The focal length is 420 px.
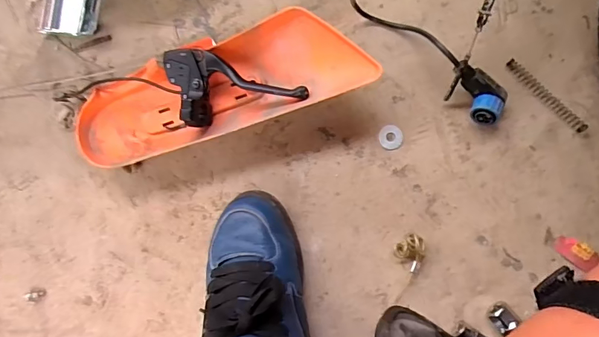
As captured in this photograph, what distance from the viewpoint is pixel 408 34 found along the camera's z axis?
0.490m

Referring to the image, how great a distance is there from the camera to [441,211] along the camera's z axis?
0.481 meters

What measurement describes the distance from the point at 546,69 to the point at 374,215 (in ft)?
0.838

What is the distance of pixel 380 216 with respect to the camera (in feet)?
1.589

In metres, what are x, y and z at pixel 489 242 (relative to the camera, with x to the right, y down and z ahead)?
(0.214, 0.083, 0.477)

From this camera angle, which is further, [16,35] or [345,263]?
[16,35]

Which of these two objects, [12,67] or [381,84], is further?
[12,67]

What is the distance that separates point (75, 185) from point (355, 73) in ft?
1.249

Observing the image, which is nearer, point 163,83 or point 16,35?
point 163,83

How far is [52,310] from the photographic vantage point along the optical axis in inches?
20.79

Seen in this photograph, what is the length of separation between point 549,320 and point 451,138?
31.7 cm

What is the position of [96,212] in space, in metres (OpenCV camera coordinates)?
(-0.255, 0.055, 0.534)

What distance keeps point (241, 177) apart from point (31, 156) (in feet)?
0.903

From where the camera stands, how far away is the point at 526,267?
1.537 feet

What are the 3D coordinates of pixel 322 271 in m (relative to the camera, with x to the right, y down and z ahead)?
(0.027, 0.121, 0.497)

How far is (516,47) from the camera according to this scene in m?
0.481

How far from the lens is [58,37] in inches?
21.73

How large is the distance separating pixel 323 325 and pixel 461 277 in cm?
16.7

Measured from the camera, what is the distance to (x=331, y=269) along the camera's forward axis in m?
0.497

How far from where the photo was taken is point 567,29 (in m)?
0.477

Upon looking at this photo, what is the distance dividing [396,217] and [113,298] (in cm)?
35.9
